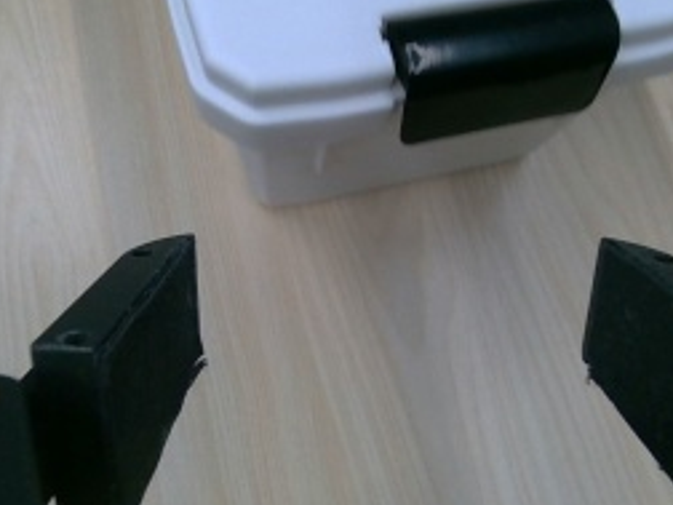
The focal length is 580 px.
In three-dimensional space, how far apart are pixel (492,351) and pixel (604,118)? Use centimeters.
15.0 cm

How much farther from the camera is pixel (604,118) than pixel (276,495)? Use centimeters.
5.7 cm

In this picture, how far from the camera is pixel (300,471)? Use centimeters.
27.4 cm

the depth at pixel (492,351)? Use centimeters.
29.5 cm

When you look at this picture and think about how far things are from the camera, which would you say is nearer, pixel (369,17) or pixel (303,249)?
pixel (369,17)

